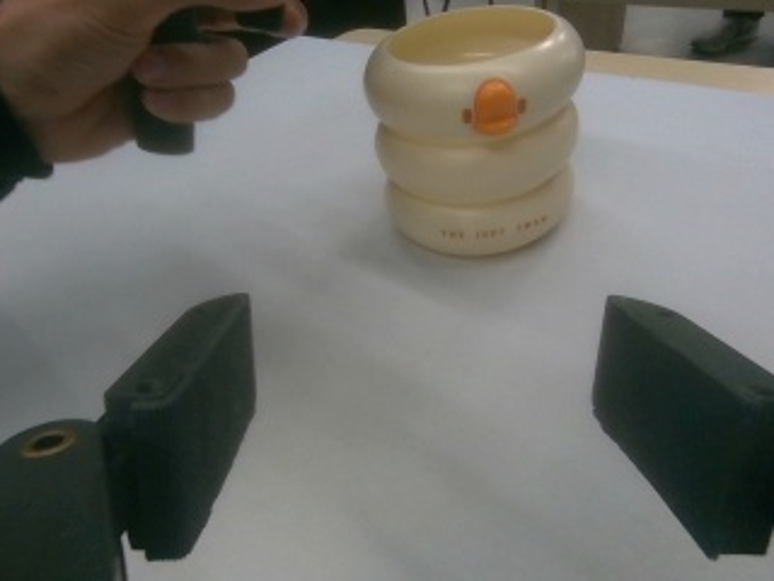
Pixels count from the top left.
Set the gripper width for the orange beak: how wide is it?
Answer: 0.8 inches
Depth of the cup from the viewer?
Answer: 8.9 inches
